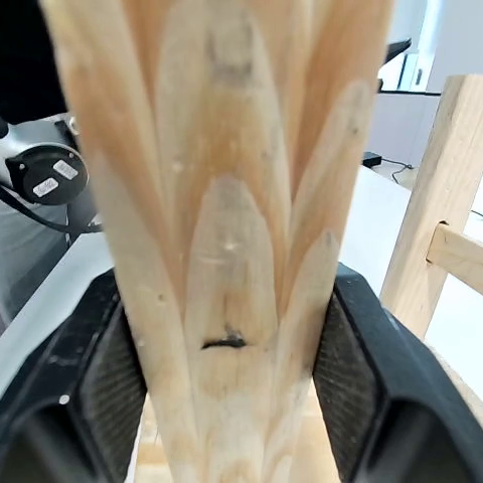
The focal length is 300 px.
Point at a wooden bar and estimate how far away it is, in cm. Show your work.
Position in the image: (447, 155)
Edges: (413, 191), (469, 210)
Span in the image = √((469 - 413)² + (210 - 191)²) = 59 px
Actual span ≈ 3.5 cm
Distance = focal length × actual span / span in the image = 300 × 3.5 / 59 = 17.8 cm
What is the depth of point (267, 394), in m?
0.074
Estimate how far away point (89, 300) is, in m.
0.065
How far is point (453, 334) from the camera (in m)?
0.310
